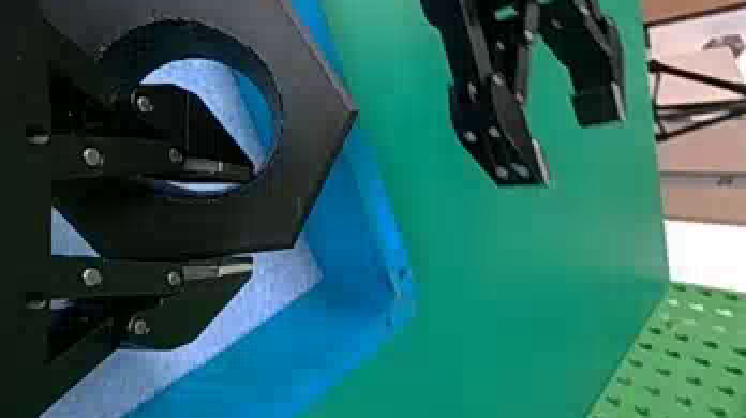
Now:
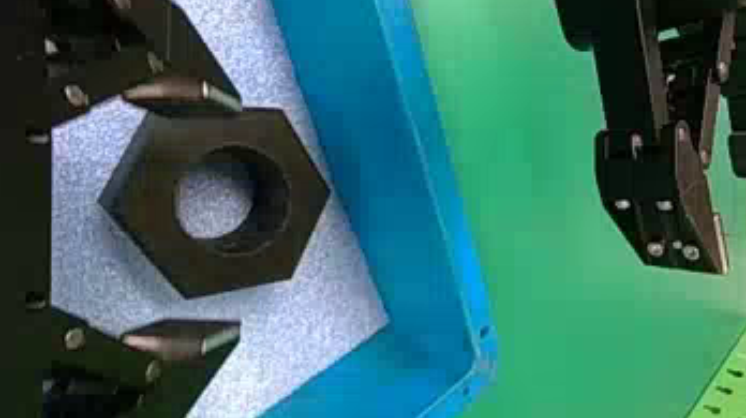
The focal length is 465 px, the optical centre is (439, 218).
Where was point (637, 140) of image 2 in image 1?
[473, 88]
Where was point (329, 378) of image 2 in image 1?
[272, 324]
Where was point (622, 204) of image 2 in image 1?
[470, 136]
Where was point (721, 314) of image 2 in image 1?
[635, 279]
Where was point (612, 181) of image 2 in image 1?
[460, 118]
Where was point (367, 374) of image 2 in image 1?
[306, 317]
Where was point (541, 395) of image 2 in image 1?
[472, 349]
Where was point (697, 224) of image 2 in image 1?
[516, 143]
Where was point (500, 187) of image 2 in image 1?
[421, 162]
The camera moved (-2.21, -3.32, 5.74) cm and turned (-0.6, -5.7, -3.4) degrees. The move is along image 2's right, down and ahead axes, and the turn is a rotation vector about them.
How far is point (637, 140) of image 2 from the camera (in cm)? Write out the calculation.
In image 1: (473, 88)
Lens distortion: small
With the camera's turn undone = (473, 88) rotated by (0.6, 5.7, 3.4) degrees = (528, 85)
Disparity in x = 528 - 637 = -109 px
Pixels from centre = 528 - 439 = 89 px
Depth = (focal length × move right - pixels from centre × move ahead) / disparity = (465 × (-2.21) - 89 × 5.74) / (-109) = (-1027.65 - 510.86) / (-109) = -1538.51 / (-109) = 14.1 cm
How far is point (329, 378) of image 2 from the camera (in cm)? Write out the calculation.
In image 1: (272, 324)
Lens distortion: small
With the camera's turn undone = (272, 324) rotated by (0.6, 5.7, 3.4) degrees = (317, 307)
Disparity in y = 307 - 378 = -71 px
Pixels from centre = 307 - 218 = 89 px
Depth = (focal length × move down - pixels from centre × move ahead) / disparity = (465 × (-3.32) - 89 × 5.74) / (-71) = (-1543.8 - 510.86) / (-71) = -2054.66 / (-71) = 28.9 cm
